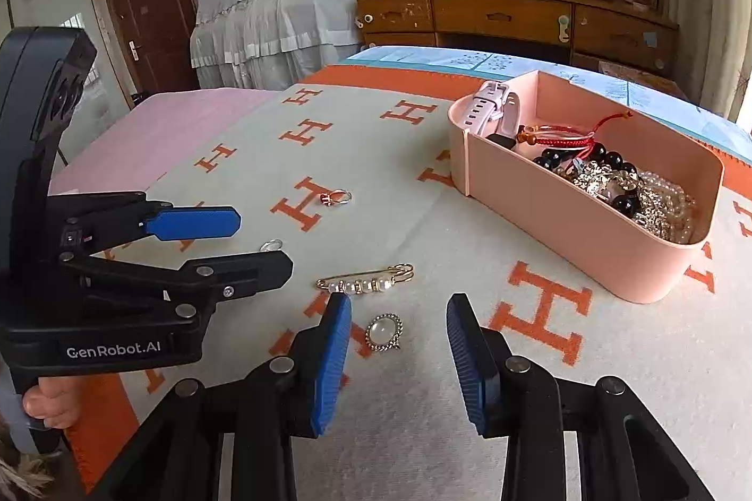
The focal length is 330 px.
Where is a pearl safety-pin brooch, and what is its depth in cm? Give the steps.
Position in the image: (366, 279)
Edge pixels: (323, 290), (413, 273)
Span in pixels = sqrt((413 - 323)^2 + (290 - 273)^2) = 92 px
Real span ≈ 4.2 cm
Depth = focal length * real span / span in pixels = 330 * 4.2 / 92 = 15.1 cm
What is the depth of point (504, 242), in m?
0.153
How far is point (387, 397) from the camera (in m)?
0.108
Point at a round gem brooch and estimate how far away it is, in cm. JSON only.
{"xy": [384, 333], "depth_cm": 12.8}
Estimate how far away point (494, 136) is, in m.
0.208
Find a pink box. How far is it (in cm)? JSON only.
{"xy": [586, 226], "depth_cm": 11.7}
